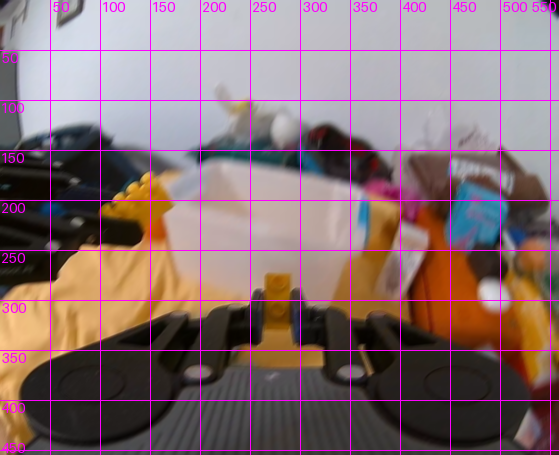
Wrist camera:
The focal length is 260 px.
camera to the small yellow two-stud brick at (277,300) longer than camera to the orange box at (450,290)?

No

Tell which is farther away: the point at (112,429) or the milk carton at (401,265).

The milk carton at (401,265)

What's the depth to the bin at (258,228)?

0.266 m

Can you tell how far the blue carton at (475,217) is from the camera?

0.306 m

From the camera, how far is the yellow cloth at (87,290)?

0.324 m

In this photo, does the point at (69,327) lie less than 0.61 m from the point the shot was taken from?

Yes

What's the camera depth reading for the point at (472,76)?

0.444 m

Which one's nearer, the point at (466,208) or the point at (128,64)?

The point at (466,208)

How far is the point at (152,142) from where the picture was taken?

0.956 m

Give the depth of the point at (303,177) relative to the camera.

0.402 m

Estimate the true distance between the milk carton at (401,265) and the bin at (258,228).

0.222 m

